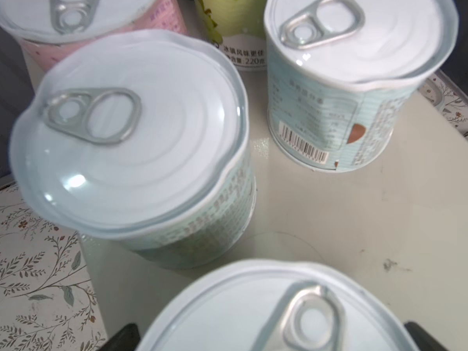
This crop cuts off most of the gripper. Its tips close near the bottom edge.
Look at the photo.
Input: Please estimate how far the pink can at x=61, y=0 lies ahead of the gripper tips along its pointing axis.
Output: 7.2 cm
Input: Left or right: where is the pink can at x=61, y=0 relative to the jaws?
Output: left
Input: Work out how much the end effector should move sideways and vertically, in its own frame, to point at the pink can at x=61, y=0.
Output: left: 8.6 cm, up: 10.4 cm
